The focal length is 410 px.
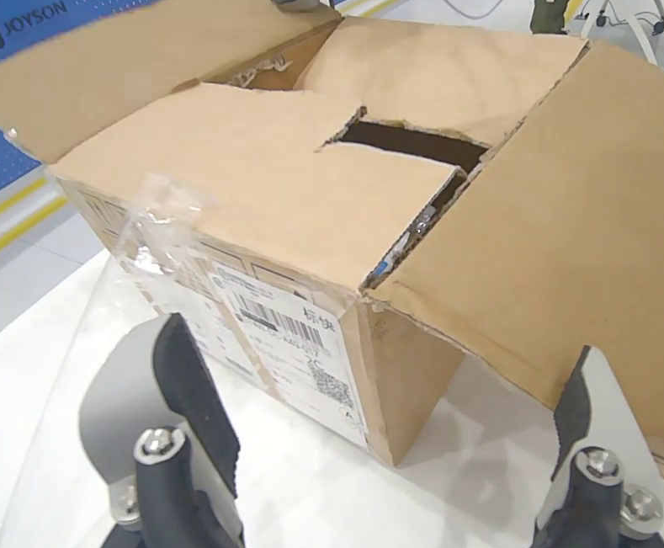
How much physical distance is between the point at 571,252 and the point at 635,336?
4.0 centimetres

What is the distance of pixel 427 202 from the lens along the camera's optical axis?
0.531 ft

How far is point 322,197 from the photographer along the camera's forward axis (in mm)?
177

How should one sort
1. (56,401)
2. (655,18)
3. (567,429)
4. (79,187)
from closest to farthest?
(567,429) → (79,187) → (56,401) → (655,18)

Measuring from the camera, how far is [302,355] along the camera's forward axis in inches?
8.03

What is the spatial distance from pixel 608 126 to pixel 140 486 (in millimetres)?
258

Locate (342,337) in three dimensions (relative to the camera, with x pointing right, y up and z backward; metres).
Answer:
(0.004, -0.026, -0.166)

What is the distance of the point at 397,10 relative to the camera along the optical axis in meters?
3.216

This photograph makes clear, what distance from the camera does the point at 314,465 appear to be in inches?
10.13

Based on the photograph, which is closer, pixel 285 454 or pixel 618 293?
pixel 618 293

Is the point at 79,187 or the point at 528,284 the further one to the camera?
the point at 79,187

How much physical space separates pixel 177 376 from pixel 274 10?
0.409m

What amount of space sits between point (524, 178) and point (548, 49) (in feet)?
0.597

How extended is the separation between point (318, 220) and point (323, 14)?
333 mm

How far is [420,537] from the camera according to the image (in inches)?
8.33

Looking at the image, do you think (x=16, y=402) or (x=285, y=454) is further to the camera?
(x=16, y=402)

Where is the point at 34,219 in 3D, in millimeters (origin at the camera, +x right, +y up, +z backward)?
(-1249, 226, -1804)

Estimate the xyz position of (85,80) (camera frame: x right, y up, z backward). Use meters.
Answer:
(-0.174, 0.135, -0.311)

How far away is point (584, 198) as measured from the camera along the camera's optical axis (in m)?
0.174

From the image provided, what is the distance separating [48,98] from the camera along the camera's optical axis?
0.970ft

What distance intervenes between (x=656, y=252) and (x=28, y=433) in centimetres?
44.4

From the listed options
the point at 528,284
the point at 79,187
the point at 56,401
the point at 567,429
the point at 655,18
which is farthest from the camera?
the point at 655,18

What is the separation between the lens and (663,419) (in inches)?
4.51
